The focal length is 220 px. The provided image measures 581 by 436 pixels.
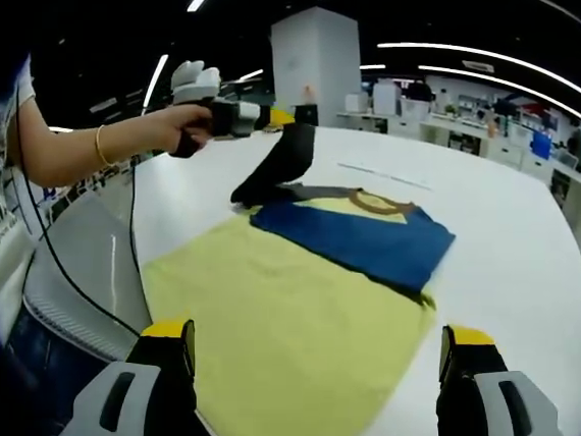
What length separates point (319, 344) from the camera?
0.563 feet

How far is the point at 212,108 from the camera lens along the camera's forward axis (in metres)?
0.265

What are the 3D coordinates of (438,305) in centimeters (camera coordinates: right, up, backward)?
(16.1, -9.6, -18.3)

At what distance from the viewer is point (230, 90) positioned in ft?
15.295

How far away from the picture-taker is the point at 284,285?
244mm

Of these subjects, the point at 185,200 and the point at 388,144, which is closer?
the point at 185,200

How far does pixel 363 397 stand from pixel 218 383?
0.127 m

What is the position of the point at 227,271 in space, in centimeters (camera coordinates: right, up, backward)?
(-8.5, -7.1, -27.7)

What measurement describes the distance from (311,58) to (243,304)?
3230 mm

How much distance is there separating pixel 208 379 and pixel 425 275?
262 mm

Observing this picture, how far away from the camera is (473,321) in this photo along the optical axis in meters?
0.149

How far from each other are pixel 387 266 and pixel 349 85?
345.1 cm

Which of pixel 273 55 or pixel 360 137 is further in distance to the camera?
pixel 273 55

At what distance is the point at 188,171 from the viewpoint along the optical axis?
0.797 metres

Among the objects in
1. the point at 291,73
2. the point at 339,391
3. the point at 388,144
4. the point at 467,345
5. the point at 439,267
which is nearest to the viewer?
the point at 467,345

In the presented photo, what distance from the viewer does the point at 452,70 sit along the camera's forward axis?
3153 millimetres

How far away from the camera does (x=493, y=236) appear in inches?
9.90
